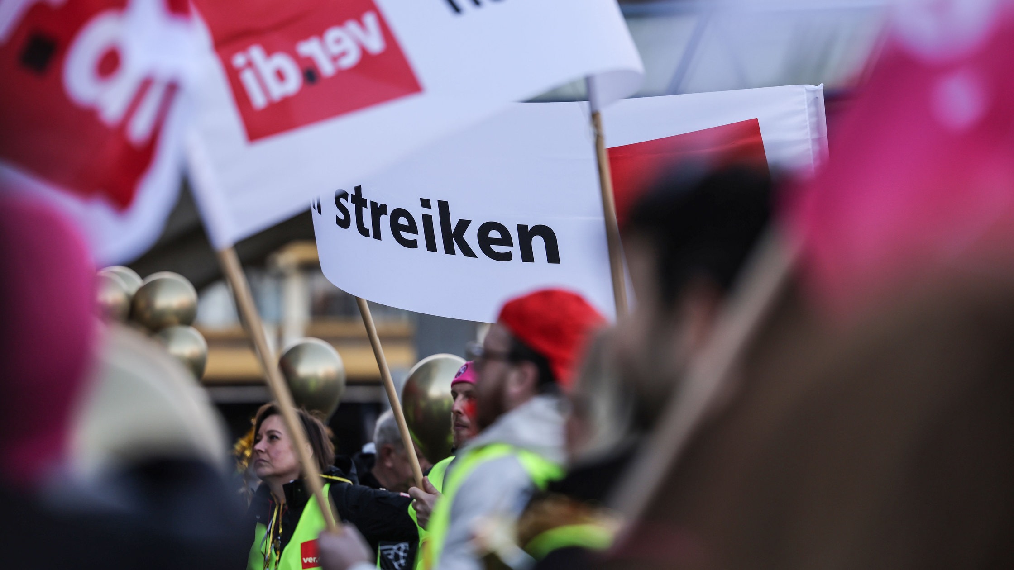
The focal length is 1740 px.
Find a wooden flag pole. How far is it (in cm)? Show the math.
Position in the image: (706, 376)
Edges: (618, 541), (785, 242)
Span in the image = sqrt((785 - 618)^2 + (541 - 242)^2) = 342 px
Actual span: about 35.2 cm
Depth = focal length * actual span / span in the image = 1740 * 35.2 / 342 = 179.1 cm
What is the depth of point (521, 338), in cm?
287.4
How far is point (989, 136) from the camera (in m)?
1.716
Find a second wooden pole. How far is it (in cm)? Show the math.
Position in the image: (390, 388)
Edges: (360, 297), (421, 488)
Span in the image = sqrt((421 - 360)^2 + (488 - 297)^2) = 201 px
Actual span: about 46.9 cm
Depth = focal length * actual span / span in the image = 1740 * 46.9 / 201 = 406.0 cm
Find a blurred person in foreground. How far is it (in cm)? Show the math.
Position in the image: (646, 350)
Edges: (542, 566), (731, 168)
Span in the image = sqrt((731 - 542)^2 + (566 - 168)^2) = 441 px
Actual span: about 51.2 cm
Depth = focal length * actual span / span in the image = 1740 * 51.2 / 441 = 202.0 cm
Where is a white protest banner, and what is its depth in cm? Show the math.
Position in the image: (538, 195)
Edges: (323, 268), (822, 102)
Span in the image = sqrt((822 - 323)^2 + (268 - 102)^2) = 526 px
Actual span: about 129.7 cm
Depth = focal length * actual span / span in the image = 1740 * 129.7 / 526 = 429.0 cm
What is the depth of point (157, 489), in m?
1.818
